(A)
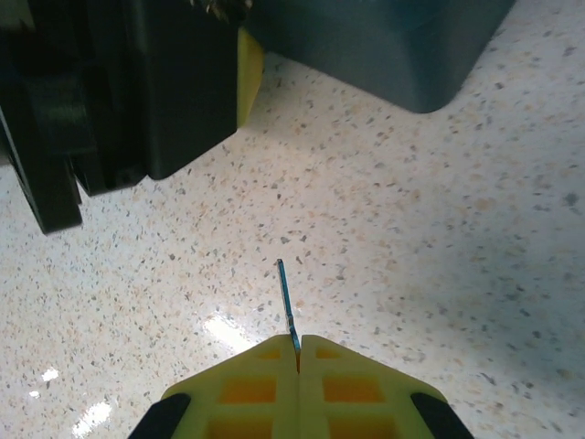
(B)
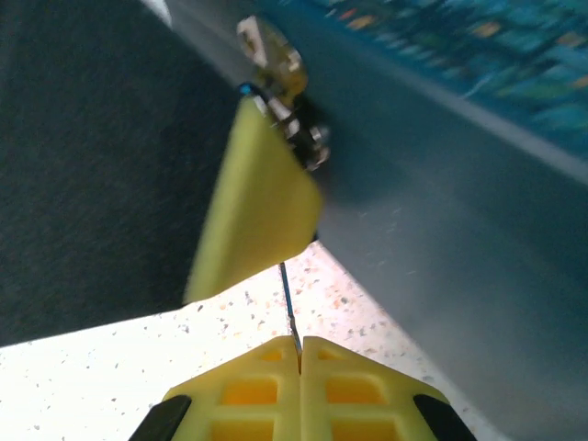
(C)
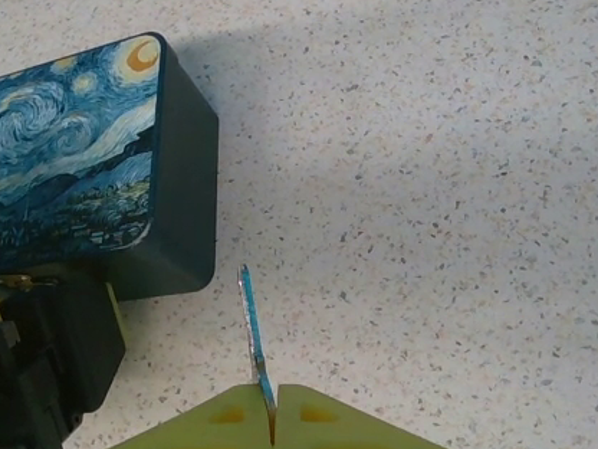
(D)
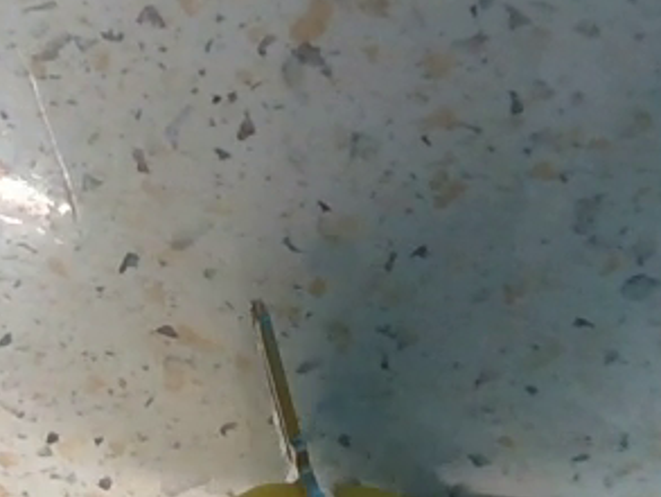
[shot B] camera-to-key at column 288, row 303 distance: 16 centimeters
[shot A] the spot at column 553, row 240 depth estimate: 12 centimeters
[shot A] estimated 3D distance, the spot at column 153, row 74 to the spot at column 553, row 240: 14 centimeters
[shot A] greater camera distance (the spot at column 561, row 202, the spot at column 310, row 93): the spot at column 310, row 93
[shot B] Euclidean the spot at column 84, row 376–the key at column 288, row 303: 12 centimeters
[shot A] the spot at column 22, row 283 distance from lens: 26 centimeters
